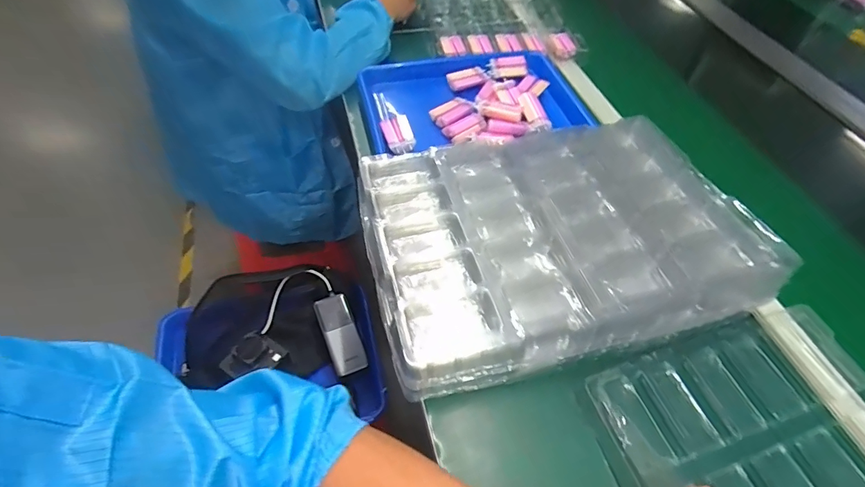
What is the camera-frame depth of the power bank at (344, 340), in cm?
68.2
